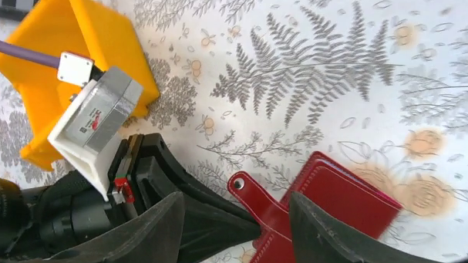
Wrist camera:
(1) Suppose the planner mirrors the frame horizontally. Which side, left or right, holds the card holder @ column 354, row 201?
[a] right
[b] left
Solution: [b] left
(2) Would the card holder @ column 354, row 201 be left of centre in a horizontally flipped copy of this image?
[a] no
[b] yes
Solution: [b] yes
(3) Would the yellow bin @ column 65, row 21 be right of centre in a horizontally flipped copy of this image?
[a] no
[b] yes
Solution: [b] yes
